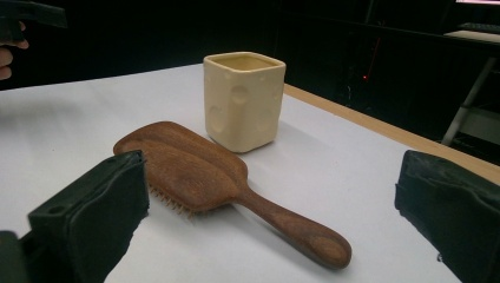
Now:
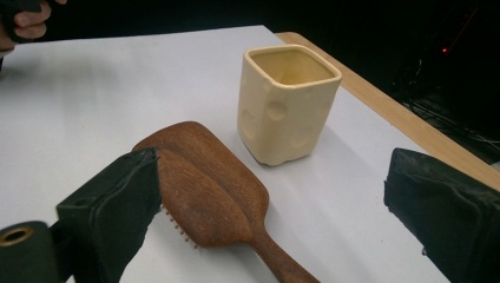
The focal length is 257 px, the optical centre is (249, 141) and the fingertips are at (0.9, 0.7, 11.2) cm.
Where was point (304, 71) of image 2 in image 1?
[255, 66]
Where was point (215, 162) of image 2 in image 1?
[194, 144]
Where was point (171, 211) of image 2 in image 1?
[162, 185]
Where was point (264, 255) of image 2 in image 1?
[252, 206]
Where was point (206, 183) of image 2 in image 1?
[190, 158]
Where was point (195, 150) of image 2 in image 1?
[174, 137]
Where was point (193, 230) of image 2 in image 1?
[186, 195]
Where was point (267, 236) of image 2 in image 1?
[252, 191]
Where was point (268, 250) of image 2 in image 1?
[255, 200]
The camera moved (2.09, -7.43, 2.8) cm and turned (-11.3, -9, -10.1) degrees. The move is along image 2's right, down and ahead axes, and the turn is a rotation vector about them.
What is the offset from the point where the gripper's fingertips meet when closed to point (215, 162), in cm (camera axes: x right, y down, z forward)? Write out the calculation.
In image 1: (194, 144)
Lens distortion: small
Corrected for the turn = (194, 144) rotated by (11.3, 9, 10.1) degrees = (239, 87)
Shift in y = 87 - 162 = -75 px
Pixels from centre = 87 - 141 = -54 px
Depth = (focal length * move down - pixels from centre * move ahead) / shift = (257 * (-7.43) - (-54) * 2.8) / (-75) = (-1909.51 - (-151.2)) / (-75) = -1758.31 / (-75) = 23.4 cm
Right of the camera = (x - centre x) * depth / focal length = (215 - 249) * 23.4 / 257 = -3.1 cm
Down from the camera = (y - centre y) * depth / focal length = (162 - 141) * 23.4 / 257 = 1.9 cm
Offset = (right, down, depth) - fingertips = (-3.1, 1.9, 23.4) - (0.9, 0.7, 11.2) = (-4.0, 1.2, 12.2) cm
Would closing now pinch that exact spot? no
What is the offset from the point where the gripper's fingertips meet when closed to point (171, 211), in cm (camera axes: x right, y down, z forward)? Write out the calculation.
In image 1: (162, 185)
Lens distortion: small
Corrected for the turn = (162, 185) rotated by (11.3, 9, 10.1) degrees = (204, 122)
Shift in y = 122 - 211 = -89 px
Pixels from centre = 122 - 141 = -19 px
Depth = (focal length * move down - pixels from centre * move ahead) / shift = (257 * (-7.43) - (-19) * 2.8) / (-89) = (-1909.51 - (-53.2)) / (-89) = -1856.31 / (-89) = 20.9 cm
Right of the camera = (x - centre x) * depth / focal length = (171 - 249) * 20.9 / 257 = -6.3 cm
Down from the camera = (y - centre y) * depth / focal length = (211 - 141) * 20.9 / 257 = 5.7 cm
Offset = (right, down, depth) - fingertips = (-6.3, 5.7, 20.9) - (0.9, 0.7, 11.2) = (-7.2, 5.0, 9.7) cm
Would closing now pinch that exact spot? no
